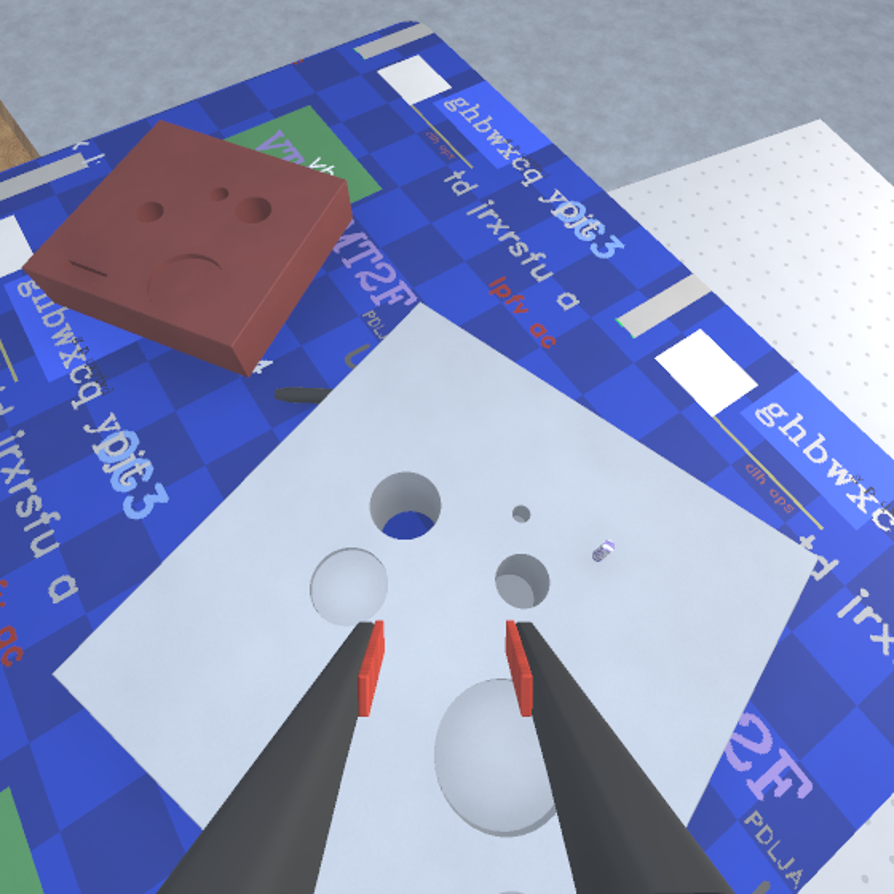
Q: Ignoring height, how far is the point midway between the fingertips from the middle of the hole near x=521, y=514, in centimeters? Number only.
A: 6.2
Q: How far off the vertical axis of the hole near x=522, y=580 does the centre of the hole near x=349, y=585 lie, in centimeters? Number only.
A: 6.7
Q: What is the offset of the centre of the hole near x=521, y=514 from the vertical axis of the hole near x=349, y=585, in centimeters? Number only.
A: 7.4
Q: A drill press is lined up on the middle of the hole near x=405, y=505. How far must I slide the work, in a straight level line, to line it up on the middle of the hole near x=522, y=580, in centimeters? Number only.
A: 5.5
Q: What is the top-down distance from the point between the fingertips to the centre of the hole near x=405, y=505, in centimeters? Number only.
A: 5.9
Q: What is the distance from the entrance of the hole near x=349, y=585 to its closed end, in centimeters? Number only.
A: 0.4
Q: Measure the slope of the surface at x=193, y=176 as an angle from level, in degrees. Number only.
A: 0
